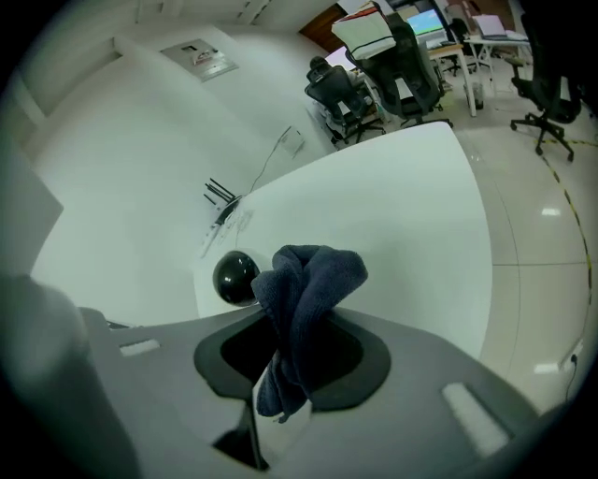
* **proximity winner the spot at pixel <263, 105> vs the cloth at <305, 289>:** cloth at <305, 289>
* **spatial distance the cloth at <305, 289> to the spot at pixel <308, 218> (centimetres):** 18.7
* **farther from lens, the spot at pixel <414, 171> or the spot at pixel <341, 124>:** spot at pixel <341, 124>
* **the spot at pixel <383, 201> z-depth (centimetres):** 17.3
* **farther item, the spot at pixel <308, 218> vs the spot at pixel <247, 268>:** spot at pixel <308, 218>
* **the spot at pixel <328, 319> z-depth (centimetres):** 7.8
